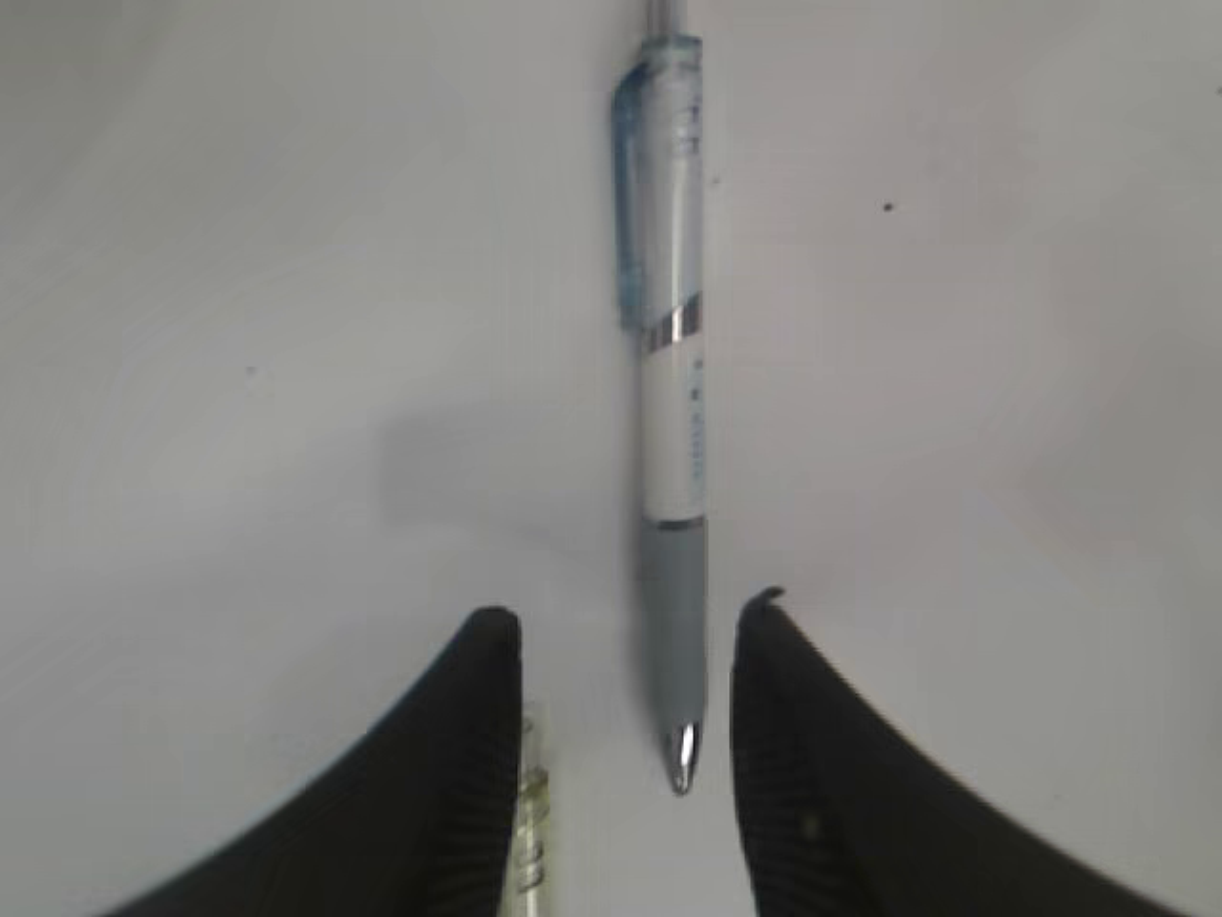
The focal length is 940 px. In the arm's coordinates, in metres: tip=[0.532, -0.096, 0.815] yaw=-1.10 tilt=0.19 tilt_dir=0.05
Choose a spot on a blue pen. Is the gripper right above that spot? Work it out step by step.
Blue pen: at (673, 440)
Going straight down, the gripper lands at: (601, 537)
Error right in the picture ≈ 0.014 m
Error up in the picture ≈ 0.020 m
Picture right, in the arm's axes = (cos(yaw), sin(yaw)) = (cos(-1.10), sin(-1.10)) = (0.454, -0.891)
Picture up, in the arm's axes = (-sin(yaw), cos(yaw)) = (0.891, 0.454)
Move = error right × picture right + error up × picture up = 0.014 × (0.454, -0.891) + 0.020 × (0.891, 0.454) = (0.024, -0.003) m
Goal = tip + move = (0.532, -0.096) + (0.024, -0.003) = (0.556, -0.099) m
Length of the move = √(0.024² + (-0.003)²) = 0.024 m
Lined up (within 0.02 m)? 0.024 ≥ 0.02, so no
